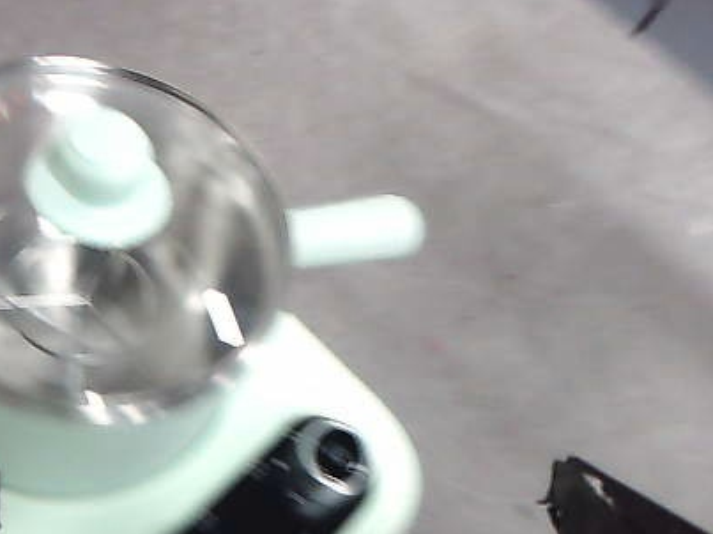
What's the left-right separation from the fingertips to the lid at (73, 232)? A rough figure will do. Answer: Left by 0.07 m.
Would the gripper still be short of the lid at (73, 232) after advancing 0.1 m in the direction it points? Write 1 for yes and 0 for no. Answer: 1
